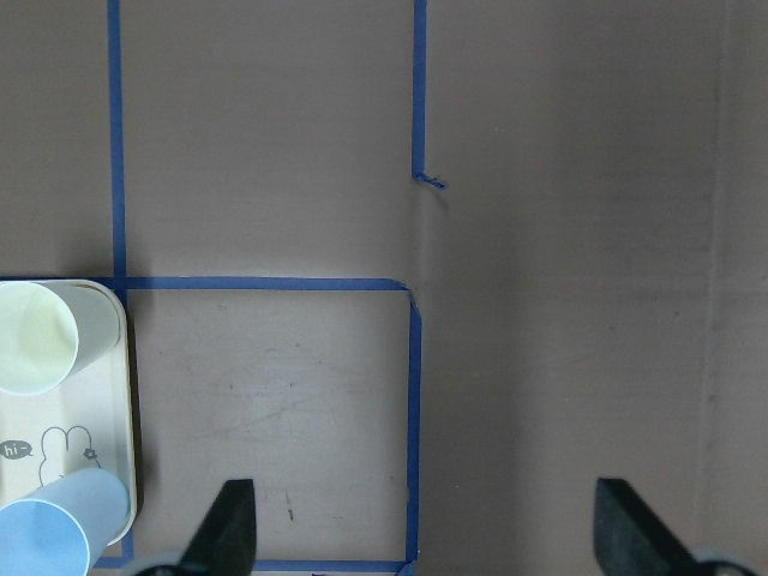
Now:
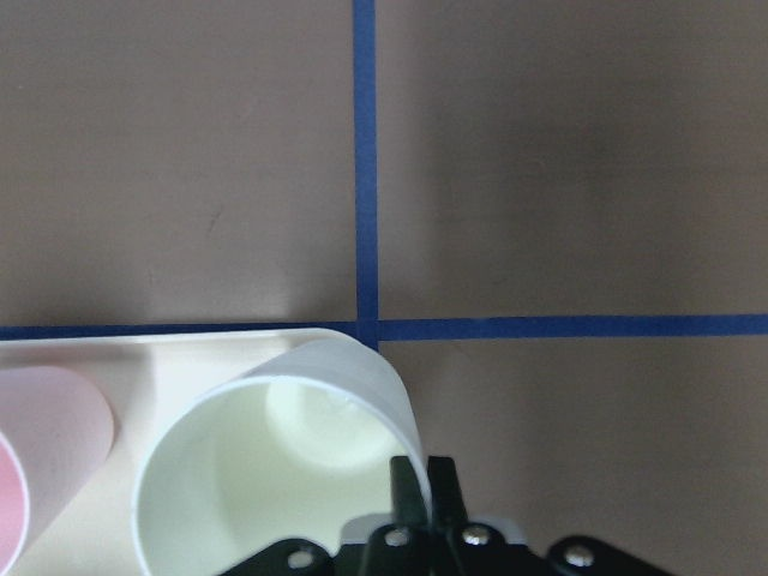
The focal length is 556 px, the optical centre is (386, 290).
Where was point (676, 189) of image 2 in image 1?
[296, 204]
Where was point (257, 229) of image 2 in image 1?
[55, 222]
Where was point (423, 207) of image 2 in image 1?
[150, 211]
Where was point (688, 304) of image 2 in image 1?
[305, 271]
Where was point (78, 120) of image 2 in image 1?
out of view
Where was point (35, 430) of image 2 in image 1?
out of view
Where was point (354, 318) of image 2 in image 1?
[112, 275]
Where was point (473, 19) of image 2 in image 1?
[176, 105]
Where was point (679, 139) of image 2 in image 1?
[297, 176]
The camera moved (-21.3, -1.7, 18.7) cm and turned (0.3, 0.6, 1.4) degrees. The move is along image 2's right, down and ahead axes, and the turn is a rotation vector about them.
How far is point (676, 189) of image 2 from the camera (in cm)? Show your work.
In image 1: (296, 204)
Lens distortion: small
Corrected for the turn = (296, 204) rotated by (-0.3, -0.6, -1.4) degrees = (288, 209)
Disparity in x = 288 − 676 = -388 px
Pixels from centre = 288 − 386 = -98 px
Depth = (focal length × move right − pixels from centre × move ahead) / disparity = (556 × (-21.3) − (-98) × 18.7) / (-388) = (-11842.8 − (-1832.6)) / (-388) = -10010.2 / (-388) = 25.8 cm
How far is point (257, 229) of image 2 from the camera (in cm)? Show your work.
In image 1: (55, 222)
Lens distortion: small
Corrected for the turn = (55, 222) rotated by (-0.3, -0.6, -1.4) degrees = (46, 233)
Disparity in x = 46 − 257 = -211 px
Pixels from centre = 46 − 386 = -340 px
Depth = (focal length × move right − pixels from centre × move ahead) / disparity = (556 × (-21.3) − (-340) × 18.7) / (-211) = (-11842.8 − (-6358)) / (-211) = -5484.8 / (-211) = 26.0 cm
